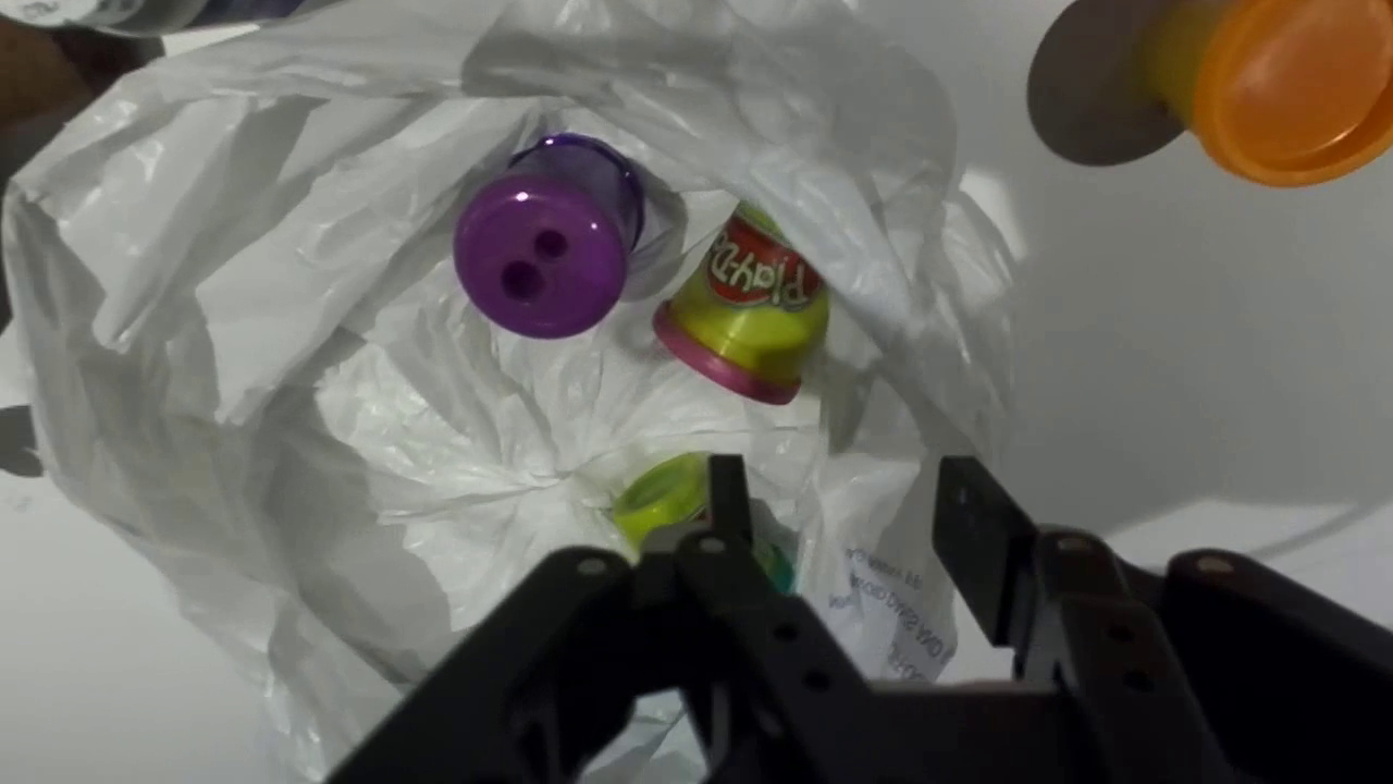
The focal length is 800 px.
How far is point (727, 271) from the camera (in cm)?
22.8
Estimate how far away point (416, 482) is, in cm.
30.9
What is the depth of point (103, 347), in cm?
22.9
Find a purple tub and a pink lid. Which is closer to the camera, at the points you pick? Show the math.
Purple tub: at (555, 273), depth ≈ 20.7 cm
Pink lid: at (723, 366), depth ≈ 23.0 cm
Compare the depths: 20.7 < 23.0
Closer: purple tub
